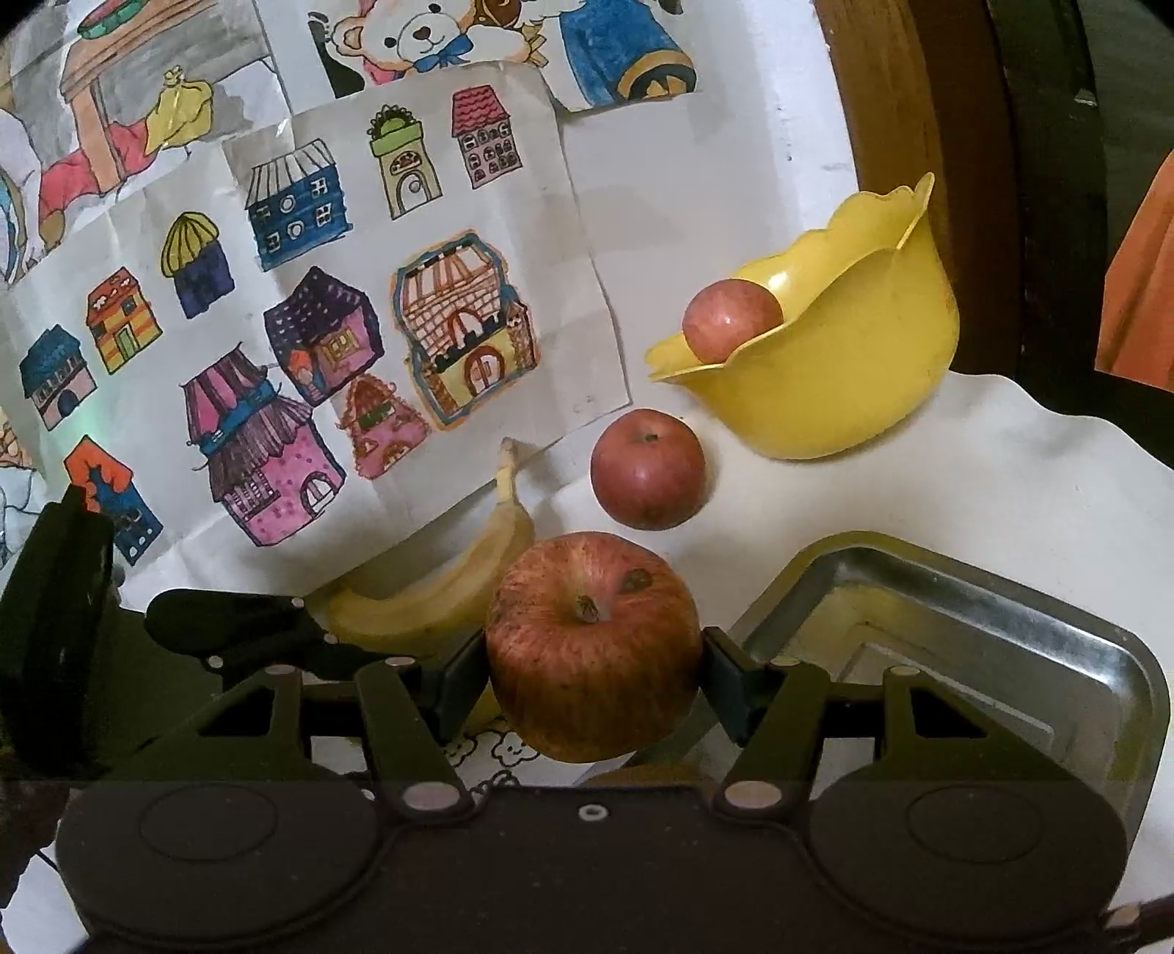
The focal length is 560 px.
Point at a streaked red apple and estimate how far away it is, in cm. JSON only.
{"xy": [592, 646], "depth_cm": 11.3}
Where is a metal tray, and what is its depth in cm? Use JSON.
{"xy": [1042, 632], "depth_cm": 18.1}
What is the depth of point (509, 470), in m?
0.360
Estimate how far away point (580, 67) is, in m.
0.277
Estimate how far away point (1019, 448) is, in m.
0.277
